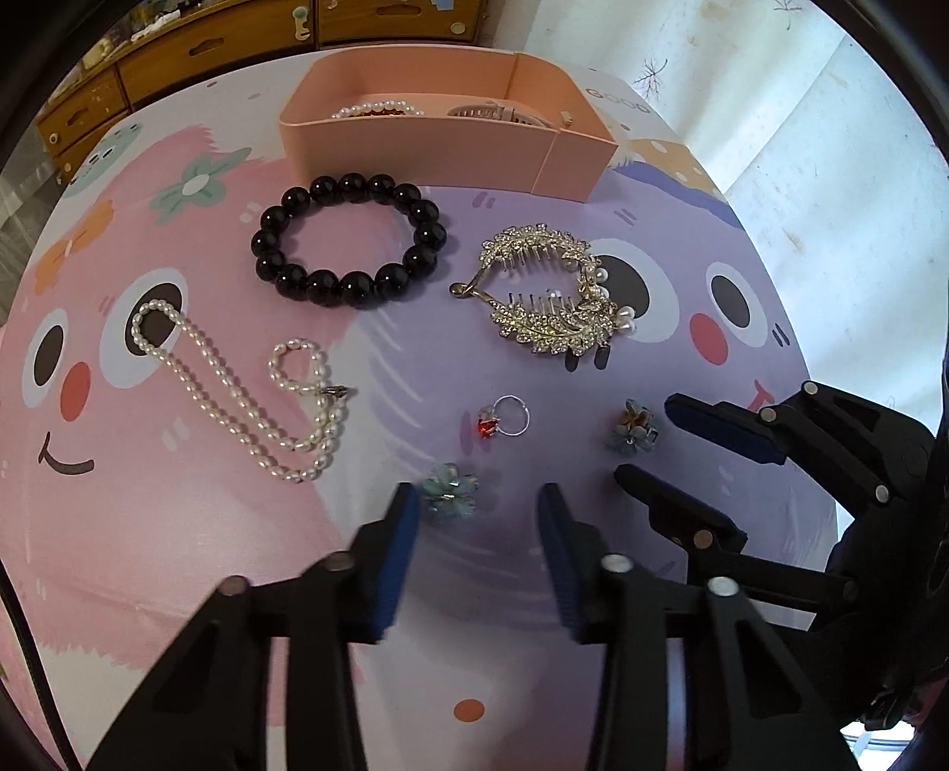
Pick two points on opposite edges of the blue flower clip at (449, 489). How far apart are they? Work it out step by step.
Real size ~ 2.1 cm
Endpoints: (449, 462), (449, 516)
Apparent size = 516 - 462 = 54 px
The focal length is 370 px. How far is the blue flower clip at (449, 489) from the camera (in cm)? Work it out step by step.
Depth = focal length * real size / apparent size = 370 * 2.1 / 54 = 14.4 cm
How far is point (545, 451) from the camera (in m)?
0.145
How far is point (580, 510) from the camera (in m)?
0.141
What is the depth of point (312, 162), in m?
0.144
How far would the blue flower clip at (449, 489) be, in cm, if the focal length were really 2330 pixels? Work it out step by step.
Depth = focal length * real size / apparent size = 2330 * 2.1 / 54 = 90.6 cm
